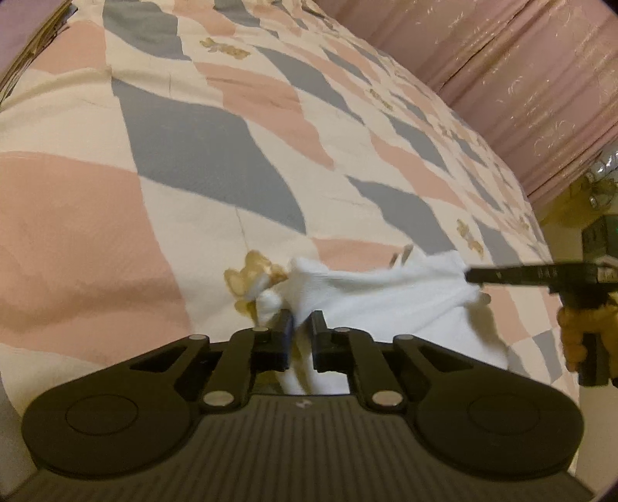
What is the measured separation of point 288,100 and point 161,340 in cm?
31.3

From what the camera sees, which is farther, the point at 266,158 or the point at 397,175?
the point at 397,175

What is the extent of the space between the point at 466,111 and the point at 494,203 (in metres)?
1.175

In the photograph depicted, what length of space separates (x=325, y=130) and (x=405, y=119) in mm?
328

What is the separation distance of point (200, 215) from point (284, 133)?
6.54 inches

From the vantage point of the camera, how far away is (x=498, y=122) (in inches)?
55.16

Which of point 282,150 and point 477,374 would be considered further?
point 282,150

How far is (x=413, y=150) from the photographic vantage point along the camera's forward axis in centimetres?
48.4

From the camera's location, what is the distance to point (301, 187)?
260mm

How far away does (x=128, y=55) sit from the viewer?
0.729 ft

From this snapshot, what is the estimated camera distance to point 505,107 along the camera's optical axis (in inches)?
51.91

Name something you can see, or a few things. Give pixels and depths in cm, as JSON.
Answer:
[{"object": "checked bedspread", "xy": [201, 162], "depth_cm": 20.0}]

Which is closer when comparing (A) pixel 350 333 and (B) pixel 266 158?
(A) pixel 350 333

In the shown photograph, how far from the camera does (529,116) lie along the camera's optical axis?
4.166ft

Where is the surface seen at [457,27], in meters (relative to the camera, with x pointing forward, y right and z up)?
(1.130, 0.916, 1.279)

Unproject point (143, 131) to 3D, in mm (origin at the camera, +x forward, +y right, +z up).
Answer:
(180, -119, 85)

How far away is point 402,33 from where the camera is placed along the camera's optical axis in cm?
129.3

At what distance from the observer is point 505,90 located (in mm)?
1248
